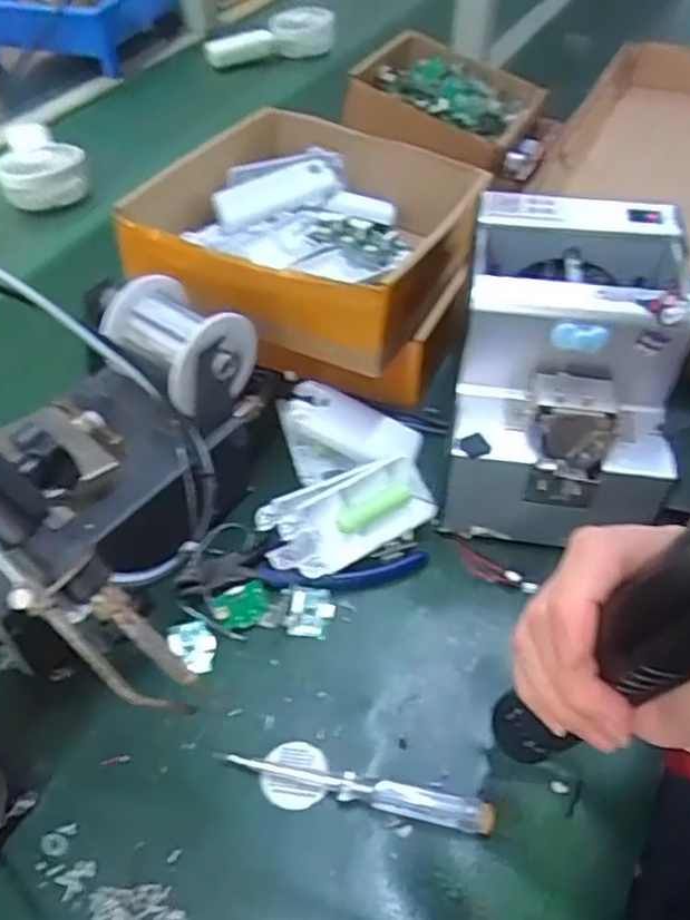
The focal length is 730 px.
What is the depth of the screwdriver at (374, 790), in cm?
36.9
